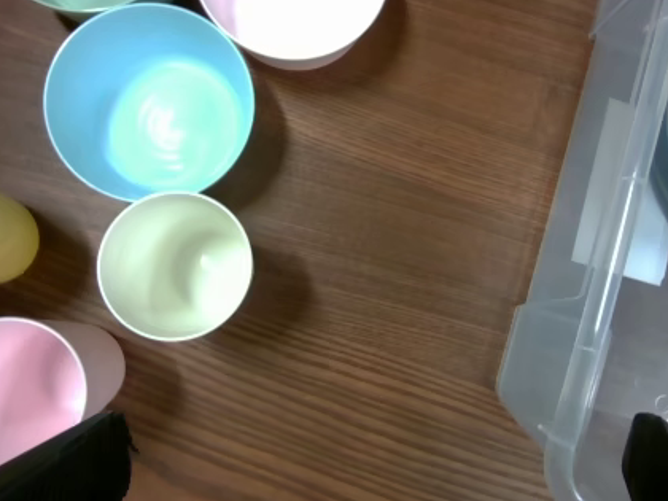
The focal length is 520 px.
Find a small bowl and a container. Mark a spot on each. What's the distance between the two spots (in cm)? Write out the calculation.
Small bowl: at (148, 86), depth ≈ 34.4 cm
Container: at (664, 331), depth ≈ 37.0 cm
Difference across the image ≈ 39.7 cm
Depth difference = 37.0 - 34.4 = 2.6 cm
Distance = √(difference across the image² + depth difference²) = √(39.7² + 2.6²) = 39.8 cm
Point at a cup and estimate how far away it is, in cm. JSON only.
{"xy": [24, 374], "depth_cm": 31.2}
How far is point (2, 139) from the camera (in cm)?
33.6
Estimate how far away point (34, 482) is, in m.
0.070
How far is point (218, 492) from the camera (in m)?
0.337
